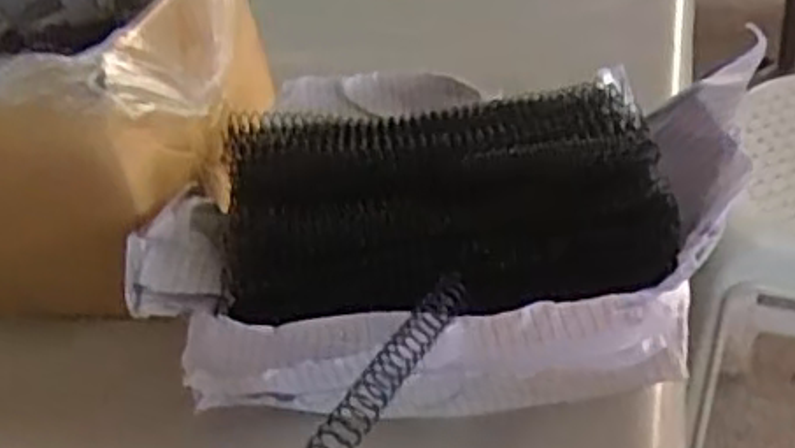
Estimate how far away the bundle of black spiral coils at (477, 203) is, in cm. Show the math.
Edges: (224, 250), (676, 200)
Real span ≈ 23.6 cm
Span in the image = √((676 − 224)² + (250 − 200)²) = 455 px
Focal length ≈ 990 px
Depth = focal length × real span ÷ span in the image = 990 × 23.6 ÷ 455 = 51.3 cm
